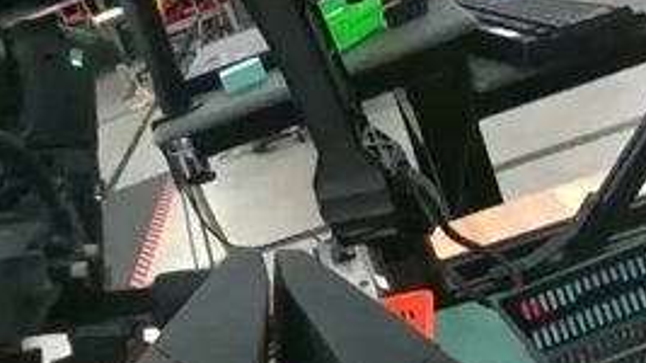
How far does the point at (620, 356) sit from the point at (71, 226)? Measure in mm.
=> 357 millimeters
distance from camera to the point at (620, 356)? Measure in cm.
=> 51.5 centimeters
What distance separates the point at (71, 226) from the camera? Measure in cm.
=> 31.3 centimeters
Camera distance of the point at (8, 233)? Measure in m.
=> 0.296 meters
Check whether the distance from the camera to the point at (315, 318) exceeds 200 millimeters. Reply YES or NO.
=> NO
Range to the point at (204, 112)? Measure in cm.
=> 103.5 centimeters
